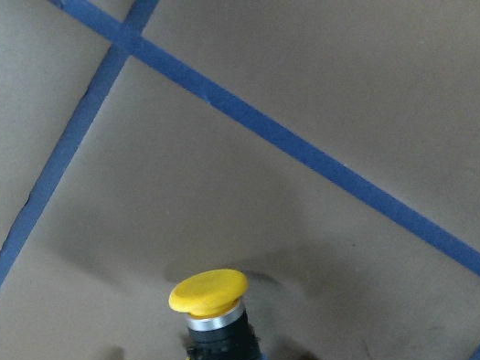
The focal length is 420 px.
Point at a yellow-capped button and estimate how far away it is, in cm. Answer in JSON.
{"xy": [208, 294], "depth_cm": 19.4}
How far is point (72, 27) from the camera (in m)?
0.202
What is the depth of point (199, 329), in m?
0.197
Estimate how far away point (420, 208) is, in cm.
21.3
